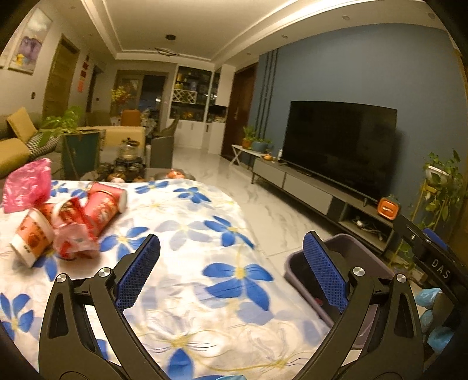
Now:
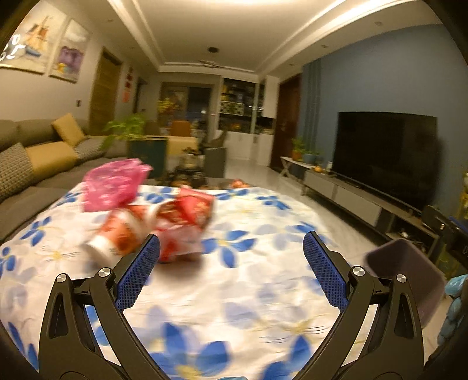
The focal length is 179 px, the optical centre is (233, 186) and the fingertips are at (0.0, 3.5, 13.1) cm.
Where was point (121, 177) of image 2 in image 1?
[34, 178]
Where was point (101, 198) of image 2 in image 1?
[16, 200]
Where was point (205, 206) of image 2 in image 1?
[111, 202]
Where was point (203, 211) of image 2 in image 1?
[108, 207]
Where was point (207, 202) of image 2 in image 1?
[114, 197]
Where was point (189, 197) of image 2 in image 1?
[98, 193]
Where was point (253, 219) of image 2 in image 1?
[159, 215]
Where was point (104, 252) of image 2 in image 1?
[20, 250]
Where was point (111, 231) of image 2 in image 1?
[24, 229]
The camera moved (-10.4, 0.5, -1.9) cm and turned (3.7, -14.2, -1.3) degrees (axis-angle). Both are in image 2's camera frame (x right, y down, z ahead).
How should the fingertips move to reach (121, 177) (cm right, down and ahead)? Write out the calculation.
Same point in image 1: (34, 178)
Lens distortion: too large to triangulate
Estimated depth: about 24.6 cm
Right of the camera: about -17.9 cm
Down from the camera: about -1.4 cm
From the fingertips = (right, down, depth) - fingertips = (-17.9, -1.4, 24.6) - (0.0, 3.5, 13.1) = (-17.9, -4.9, 11.5) cm
Would closing now pinch that exact spot? no
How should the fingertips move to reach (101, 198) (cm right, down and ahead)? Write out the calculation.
Same point in image 1: (16, 200)
Lens distortion: too large to triangulate
Estimated depth: about 19.9 cm
Right of the camera: about -18.4 cm
Down from the camera: about 1.7 cm
From the fingertips = (right, down, depth) - fingertips = (-18.4, 1.7, 19.9) - (0.0, 3.5, 13.1) = (-18.4, -1.8, 6.8) cm
Would closing now pinch that exact spot? no
